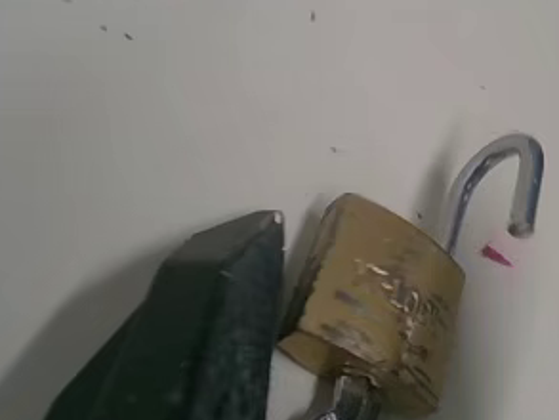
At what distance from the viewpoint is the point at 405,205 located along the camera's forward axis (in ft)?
0.411

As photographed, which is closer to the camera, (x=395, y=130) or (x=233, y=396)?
(x=233, y=396)

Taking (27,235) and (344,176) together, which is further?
(344,176)

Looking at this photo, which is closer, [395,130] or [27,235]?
[27,235]

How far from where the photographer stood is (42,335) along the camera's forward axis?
9.3cm

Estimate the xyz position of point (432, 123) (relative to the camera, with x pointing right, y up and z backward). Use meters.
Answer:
(0.028, 0.016, -0.135)

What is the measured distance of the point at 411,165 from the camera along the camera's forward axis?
5.09 inches

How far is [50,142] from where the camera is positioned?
4.02 inches

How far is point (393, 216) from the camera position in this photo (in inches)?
4.32

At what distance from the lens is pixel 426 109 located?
0.446 feet

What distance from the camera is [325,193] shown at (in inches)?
4.69

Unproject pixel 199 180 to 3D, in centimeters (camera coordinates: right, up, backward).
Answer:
(-1.1, 0.4, -11.0)

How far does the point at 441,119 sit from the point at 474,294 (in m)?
0.034

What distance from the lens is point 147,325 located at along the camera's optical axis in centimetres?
7.5

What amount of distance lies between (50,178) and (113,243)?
11 mm

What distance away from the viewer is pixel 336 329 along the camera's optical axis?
3.84 inches

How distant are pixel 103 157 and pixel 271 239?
2.5cm

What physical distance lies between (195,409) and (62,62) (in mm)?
59

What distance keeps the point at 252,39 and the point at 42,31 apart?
32 mm

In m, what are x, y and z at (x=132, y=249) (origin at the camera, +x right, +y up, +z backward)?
(-0.019, -0.005, -0.101)
